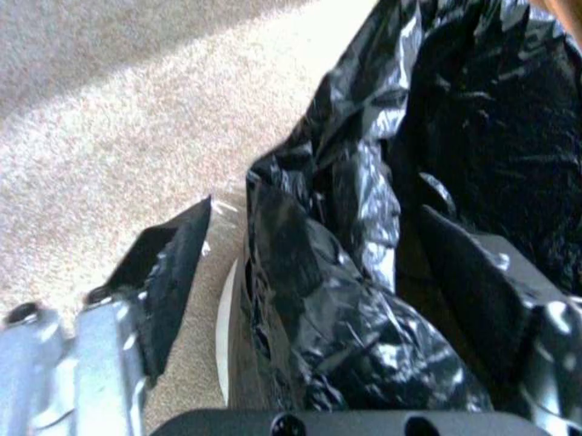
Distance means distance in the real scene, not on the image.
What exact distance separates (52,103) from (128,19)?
11.8cm

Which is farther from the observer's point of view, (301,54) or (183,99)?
(301,54)

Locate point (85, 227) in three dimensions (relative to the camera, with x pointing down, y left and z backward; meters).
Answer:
(0.008, 0.197, -0.283)

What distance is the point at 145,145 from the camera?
32.8 cm

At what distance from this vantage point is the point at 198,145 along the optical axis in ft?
1.169

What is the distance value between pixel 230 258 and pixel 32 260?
0.179 m

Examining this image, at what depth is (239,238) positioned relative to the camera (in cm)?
35.1

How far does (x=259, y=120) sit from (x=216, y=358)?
0.233m

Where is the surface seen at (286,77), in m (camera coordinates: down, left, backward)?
(-0.156, 0.006, -0.442)

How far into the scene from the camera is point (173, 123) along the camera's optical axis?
0.348 metres

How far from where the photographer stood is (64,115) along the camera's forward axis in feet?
0.973

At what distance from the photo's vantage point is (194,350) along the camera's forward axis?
30.0cm

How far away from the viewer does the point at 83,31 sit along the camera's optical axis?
324mm

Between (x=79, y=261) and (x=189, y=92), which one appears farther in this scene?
(x=189, y=92)

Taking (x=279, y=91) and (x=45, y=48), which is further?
(x=279, y=91)

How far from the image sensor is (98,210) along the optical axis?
292 millimetres

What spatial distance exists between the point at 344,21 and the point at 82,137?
0.436m
